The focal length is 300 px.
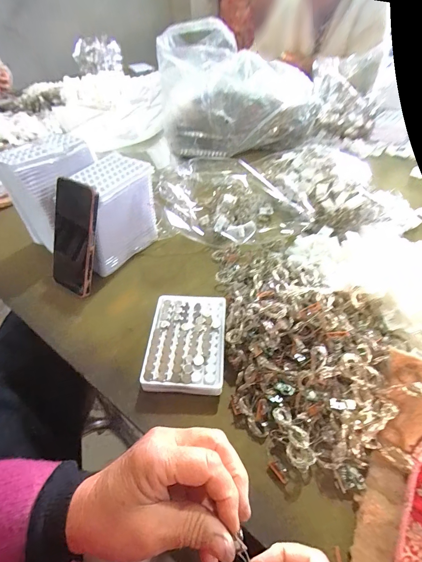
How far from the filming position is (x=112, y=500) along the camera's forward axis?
202mm

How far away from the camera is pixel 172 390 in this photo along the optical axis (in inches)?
13.67

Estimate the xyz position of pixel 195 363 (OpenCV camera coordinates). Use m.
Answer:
(-0.018, 0.098, 0.353)

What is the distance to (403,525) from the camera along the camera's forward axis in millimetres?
258

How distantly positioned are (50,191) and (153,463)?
1.311ft

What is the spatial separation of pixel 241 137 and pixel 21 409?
0.722m

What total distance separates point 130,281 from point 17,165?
22.5cm

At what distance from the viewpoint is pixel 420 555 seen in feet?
0.811

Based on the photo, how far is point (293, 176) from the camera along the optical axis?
0.568 metres

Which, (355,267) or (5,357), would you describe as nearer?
(355,267)

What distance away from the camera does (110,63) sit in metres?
1.252

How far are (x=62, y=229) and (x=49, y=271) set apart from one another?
0.271 feet

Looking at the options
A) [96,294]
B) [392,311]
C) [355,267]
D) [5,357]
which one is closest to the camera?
[392,311]

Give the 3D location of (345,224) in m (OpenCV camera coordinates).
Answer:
(0.222, -0.094, 0.490)

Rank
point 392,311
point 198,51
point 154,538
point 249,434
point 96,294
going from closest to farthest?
point 154,538, point 249,434, point 392,311, point 96,294, point 198,51

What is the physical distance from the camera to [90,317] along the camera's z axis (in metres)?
0.430

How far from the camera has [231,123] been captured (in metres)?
0.713

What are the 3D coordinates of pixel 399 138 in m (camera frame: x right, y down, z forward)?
(0.492, -0.372, 0.773)

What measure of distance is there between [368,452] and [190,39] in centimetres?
84.3

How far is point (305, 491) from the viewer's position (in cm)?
28.8

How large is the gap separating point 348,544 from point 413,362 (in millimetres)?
177

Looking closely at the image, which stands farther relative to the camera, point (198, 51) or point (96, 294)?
point (198, 51)

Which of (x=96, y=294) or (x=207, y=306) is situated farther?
(x=96, y=294)
